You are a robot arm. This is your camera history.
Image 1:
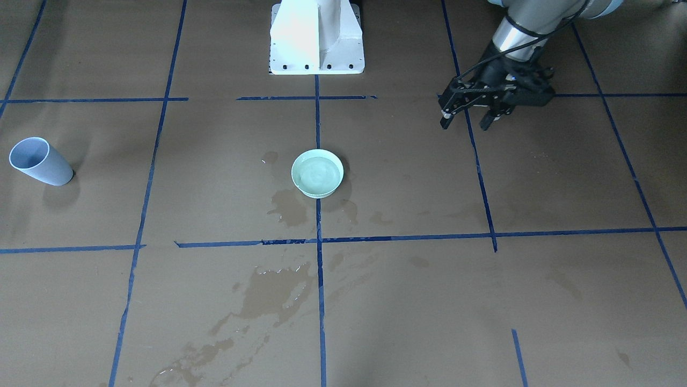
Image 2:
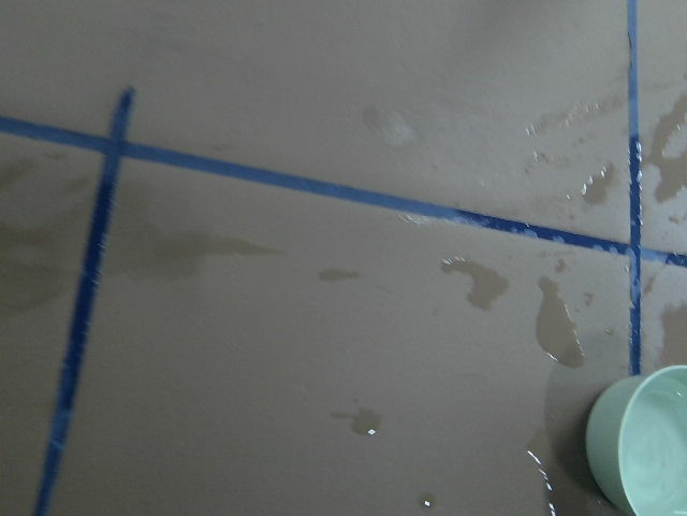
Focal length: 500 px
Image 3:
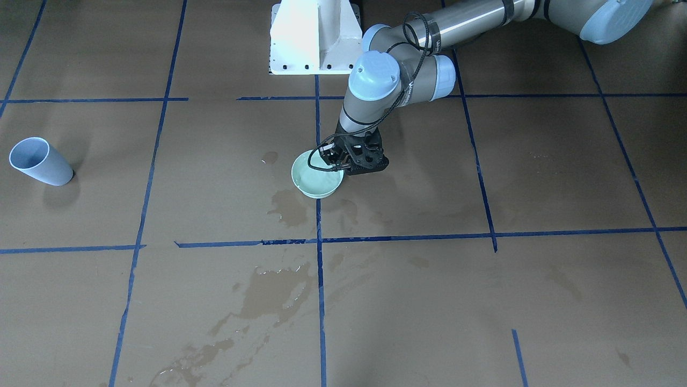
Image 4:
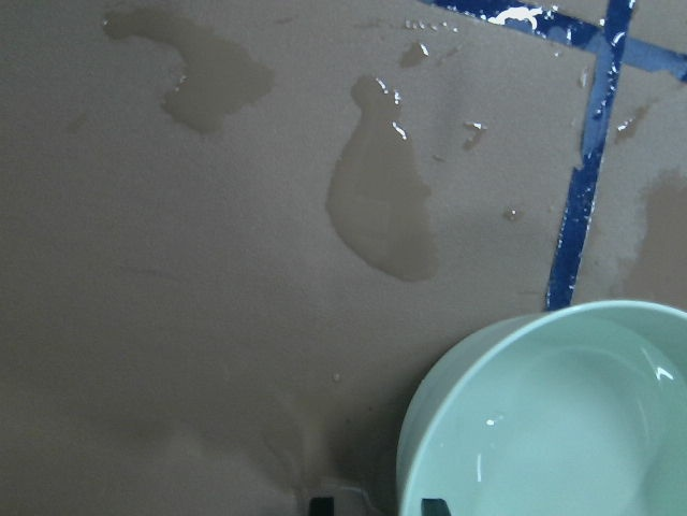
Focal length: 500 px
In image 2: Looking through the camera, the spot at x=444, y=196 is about 15.2 inches away.
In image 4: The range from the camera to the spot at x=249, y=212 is 6.3 inches.
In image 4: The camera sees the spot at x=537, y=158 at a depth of 6.8 inches.
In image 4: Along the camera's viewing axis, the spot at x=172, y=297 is 6.2 inches out.
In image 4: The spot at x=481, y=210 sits 6.7 inches from the camera.
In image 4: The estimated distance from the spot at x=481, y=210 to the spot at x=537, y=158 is 1.1 inches.
